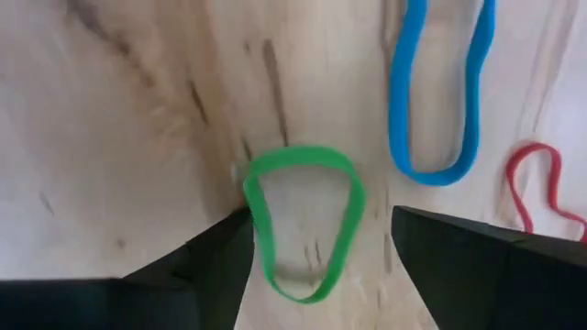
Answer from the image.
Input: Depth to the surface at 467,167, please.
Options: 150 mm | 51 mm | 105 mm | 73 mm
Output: 105 mm
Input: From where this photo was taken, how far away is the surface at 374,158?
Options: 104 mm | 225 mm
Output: 104 mm
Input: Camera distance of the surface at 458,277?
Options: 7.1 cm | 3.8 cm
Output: 7.1 cm
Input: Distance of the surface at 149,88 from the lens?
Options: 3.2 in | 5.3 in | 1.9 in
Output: 3.2 in
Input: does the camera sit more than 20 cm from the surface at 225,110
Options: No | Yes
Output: No
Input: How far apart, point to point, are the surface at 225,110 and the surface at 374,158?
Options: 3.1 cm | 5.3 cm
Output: 5.3 cm
